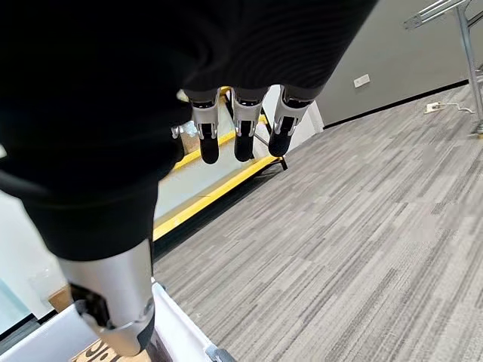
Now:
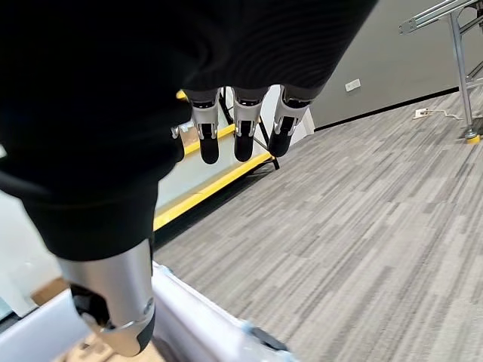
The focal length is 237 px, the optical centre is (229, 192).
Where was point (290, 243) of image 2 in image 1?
[296, 245]
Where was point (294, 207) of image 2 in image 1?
[301, 208]
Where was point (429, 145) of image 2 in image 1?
[440, 142]
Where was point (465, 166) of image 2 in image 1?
[476, 163]
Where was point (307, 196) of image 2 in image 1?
[314, 197]
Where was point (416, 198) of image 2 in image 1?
[425, 198]
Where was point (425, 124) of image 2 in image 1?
[436, 118]
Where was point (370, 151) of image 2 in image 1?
[379, 149]
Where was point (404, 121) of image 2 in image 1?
[416, 116]
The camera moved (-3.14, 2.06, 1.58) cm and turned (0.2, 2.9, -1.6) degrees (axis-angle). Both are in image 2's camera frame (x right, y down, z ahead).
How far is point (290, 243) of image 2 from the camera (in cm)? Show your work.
Match in image 1: (296, 245)
Lens distortion: small
With the camera's turn undone = (296, 245) rotated by (-0.2, -2.9, 1.6) degrees = (282, 247)
Shift in x = 282 − 290 = -8 px, too small to triangulate
Depth ≈ 97.4 cm
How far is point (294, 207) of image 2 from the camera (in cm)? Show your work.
Match in image 1: (301, 208)
Lens distortion: small
With the camera's turn undone = (301, 208) rotated by (-0.2, -2.9, 1.6) degrees = (288, 210)
Shift in x = 288 − 294 = -6 px, too small to triangulate
Depth ≈ 125.3 cm
